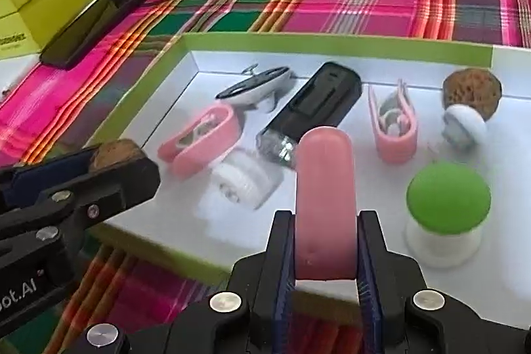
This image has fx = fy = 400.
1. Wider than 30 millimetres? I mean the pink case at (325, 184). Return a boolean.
false
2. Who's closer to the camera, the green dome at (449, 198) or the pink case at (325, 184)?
the pink case
